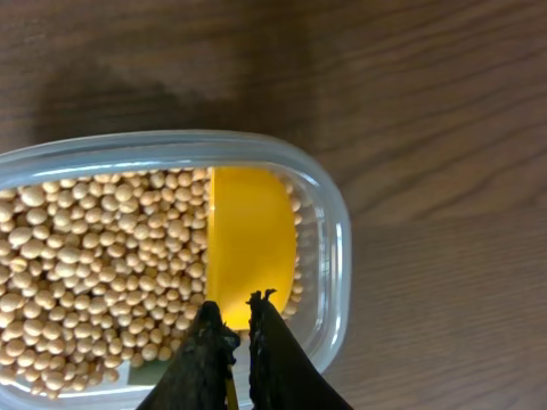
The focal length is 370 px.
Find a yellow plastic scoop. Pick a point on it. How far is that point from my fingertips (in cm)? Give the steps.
Where the fingertips would meet: pixel (226, 338), depth ≈ 9.5 cm
Yellow plastic scoop: pixel (251, 232), depth ≈ 15.4 cm
Ahead = object depth - fingertip depth = 15.4 - 9.5 = 5.9 cm
Right of the fingertips ≈ 1.0 cm
Down from the fingertips ≈ -2.2 cm
Total distance = sqrt(ahead^2 + right^2 + down^2) = sqrt(5.9^2 + 1.0^2 + (-2.2)^2) = 6.4 cm
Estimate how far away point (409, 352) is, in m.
0.26
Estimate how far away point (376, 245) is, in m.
0.23
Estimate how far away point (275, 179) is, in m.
0.15
